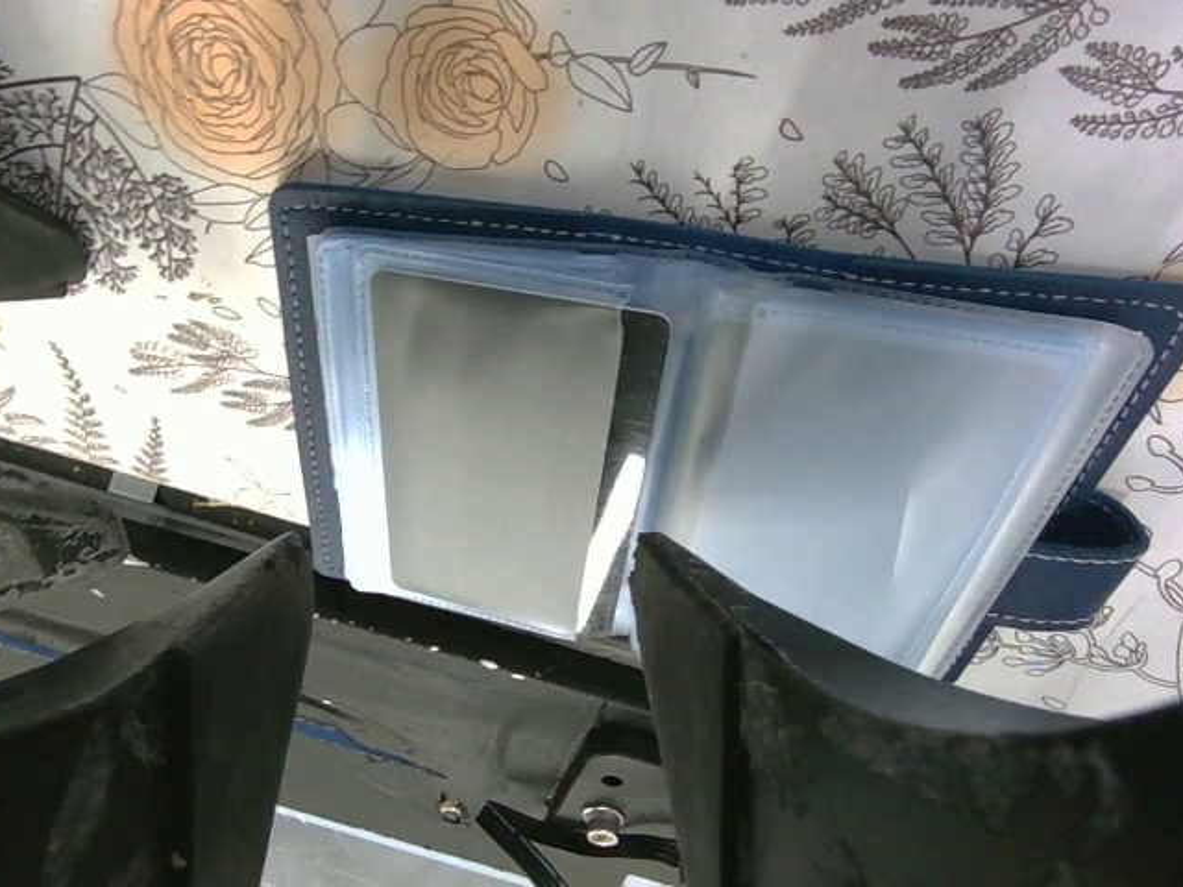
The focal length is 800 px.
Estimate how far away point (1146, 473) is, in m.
0.15
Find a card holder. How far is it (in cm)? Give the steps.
Location: (585, 377)
Endpoints: (297, 395), (1091, 482)
Apparent size = sqrt((1091 - 297)**2 + (482 - 395)**2) = 799 px
Actual size ~ 15.7 cm
Depth = focal length * actual size / apparent size = 800 * 15.7 / 799 = 15.7 cm
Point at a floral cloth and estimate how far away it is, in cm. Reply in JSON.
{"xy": [1013, 133], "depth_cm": 11.9}
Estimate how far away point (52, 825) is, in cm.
6.1
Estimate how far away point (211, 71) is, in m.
0.14
